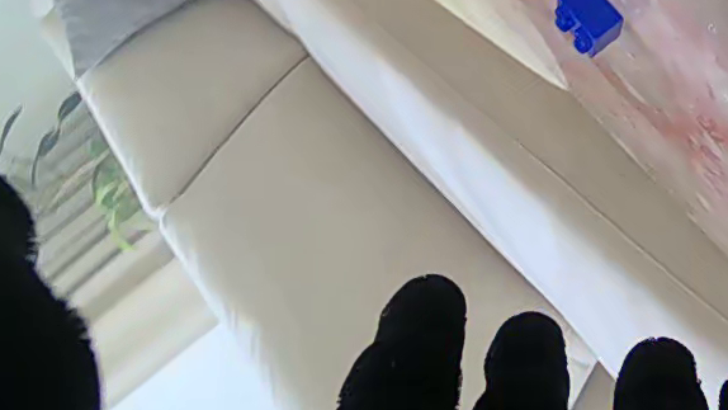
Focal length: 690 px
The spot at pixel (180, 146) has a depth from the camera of 72.2 cm.
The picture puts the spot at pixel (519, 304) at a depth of 54.8 cm.
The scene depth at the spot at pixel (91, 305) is 69.5 cm.
